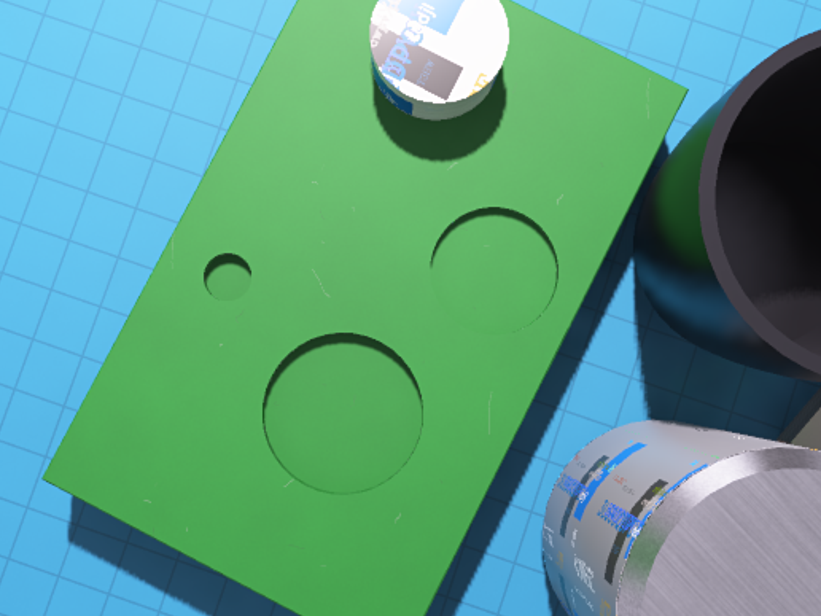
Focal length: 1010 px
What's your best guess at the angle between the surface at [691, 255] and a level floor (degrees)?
89 degrees
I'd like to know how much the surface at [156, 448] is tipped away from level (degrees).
0 degrees
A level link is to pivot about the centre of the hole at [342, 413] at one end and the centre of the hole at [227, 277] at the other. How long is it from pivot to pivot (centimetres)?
5 centimeters
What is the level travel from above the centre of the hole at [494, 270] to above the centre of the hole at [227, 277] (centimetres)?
8 centimeters
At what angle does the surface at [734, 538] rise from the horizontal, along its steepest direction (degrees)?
0 degrees
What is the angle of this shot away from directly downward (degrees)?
3 degrees
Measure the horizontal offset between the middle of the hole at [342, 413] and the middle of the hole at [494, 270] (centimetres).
6 centimeters
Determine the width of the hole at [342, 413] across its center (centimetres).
5 centimeters
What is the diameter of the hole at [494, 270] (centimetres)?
4 centimeters
